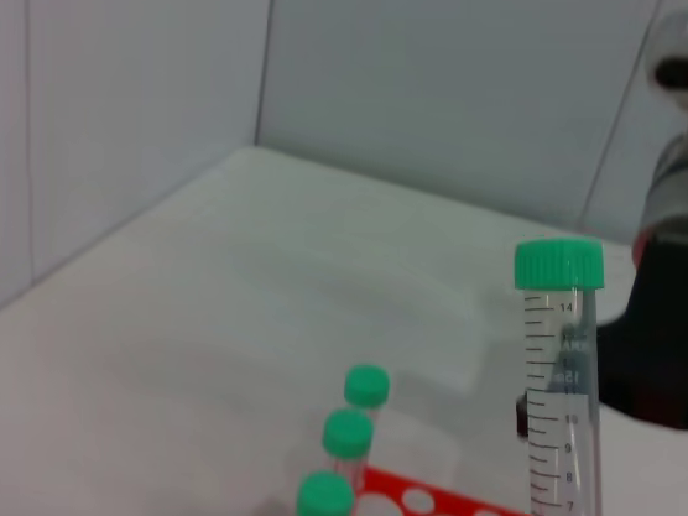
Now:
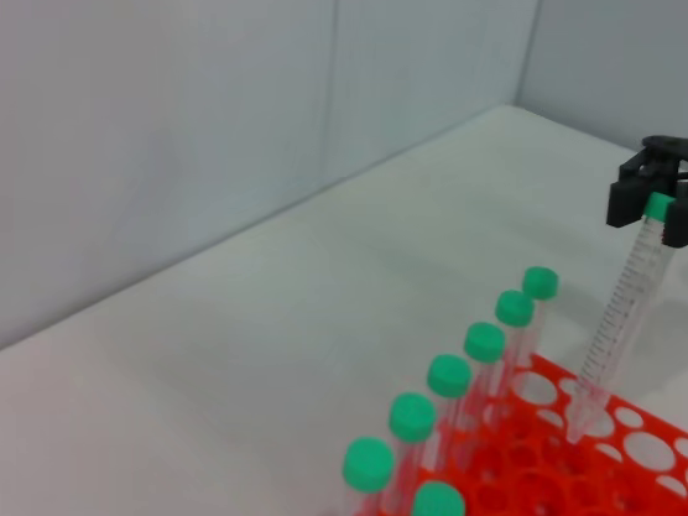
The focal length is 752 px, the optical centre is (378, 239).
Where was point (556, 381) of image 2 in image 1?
[398, 498]
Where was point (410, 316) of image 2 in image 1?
[188, 437]
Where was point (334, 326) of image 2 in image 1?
[85, 479]
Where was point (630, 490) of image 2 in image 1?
out of view
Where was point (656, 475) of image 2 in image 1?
out of view
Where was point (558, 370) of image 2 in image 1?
[397, 482]
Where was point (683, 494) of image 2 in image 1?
out of view
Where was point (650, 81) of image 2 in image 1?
[394, 109]
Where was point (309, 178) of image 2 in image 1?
[16, 271]
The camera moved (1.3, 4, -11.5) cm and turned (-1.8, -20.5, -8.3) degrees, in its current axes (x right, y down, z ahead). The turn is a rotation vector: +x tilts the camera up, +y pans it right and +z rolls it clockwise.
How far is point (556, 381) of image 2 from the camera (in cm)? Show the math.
In image 1: (398, 498)
Lens distortion: small
Corrected for the turn = (398, 498) rotated by (1.8, 20.5, 8.3) degrees = (639, 509)
Disparity in y = 509 − 381 = 128 px
Pixels from centre = 509 − 239 = 270 px
Depth = (focal length × move down − pixels from centre × move ahead) ÷ disparity = (752 × 4 − 270 × (-11.5)) ÷ 128 = (3008 − (-3105)) ÷ 128 = 6113 ÷ 128 = 47.8 cm
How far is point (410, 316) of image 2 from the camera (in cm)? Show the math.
In image 1: (188, 437)
Lens distortion: small
Corrected for the turn = (188, 437) rotated by (1.8, 20.5, 8.3) degrees = (437, 397)
Disparity in y = 397 − 316 = 81 px
Pixels from centre = 397 − 239 = 158 px
Depth = (focal length × move down − pixels from centre × move ahead) ÷ disparity = (752 × 4 − 158 × (-11.5)) ÷ 81 = (3008 − (-1817)) ÷ 81 = 4825 ÷ 81 = 59.6 cm
